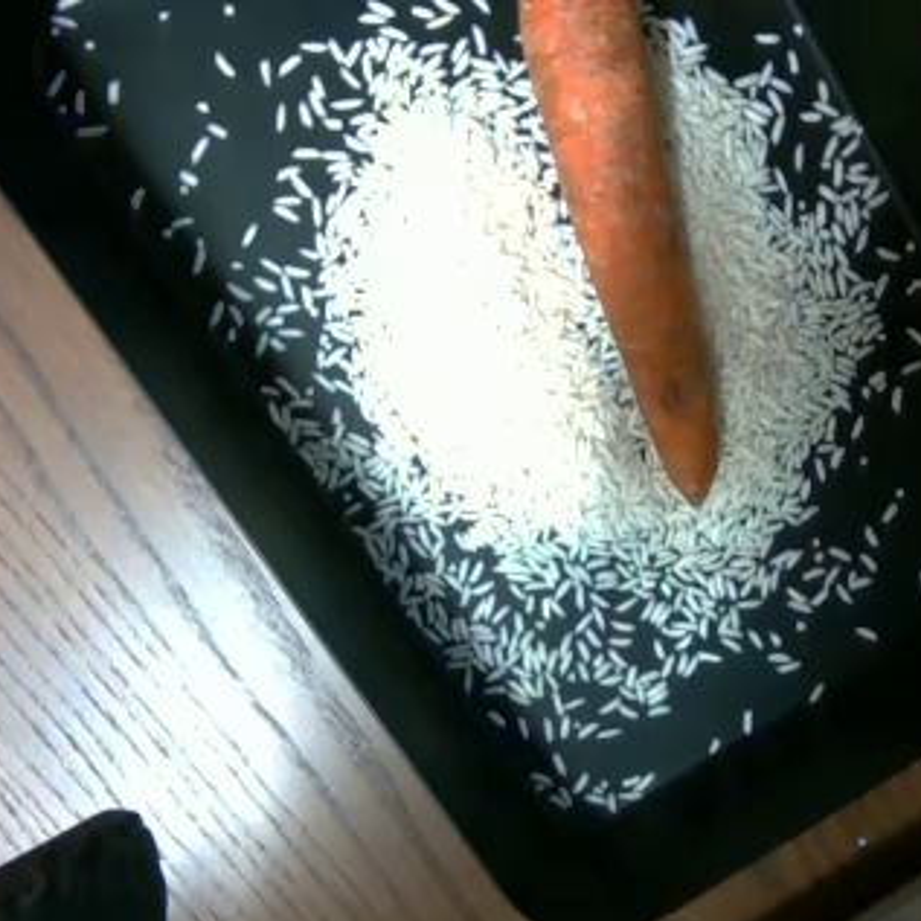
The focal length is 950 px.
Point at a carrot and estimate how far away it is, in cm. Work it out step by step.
Location: (585, 47)
Opposite edges: (586, 257), (683, 237)
Size in pixels = sqrt((683 - 586)^2 + (257 - 237)^2) = 99 px
True size: about 2.3 cm
Distance = focal length * true size / size in pixels = 950 * 2.3 / 99 = 22.1 cm
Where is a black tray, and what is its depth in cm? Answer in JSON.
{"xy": [599, 873], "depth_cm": 25.1}
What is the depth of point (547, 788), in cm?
26.1
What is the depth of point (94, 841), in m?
0.085
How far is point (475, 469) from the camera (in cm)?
24.5
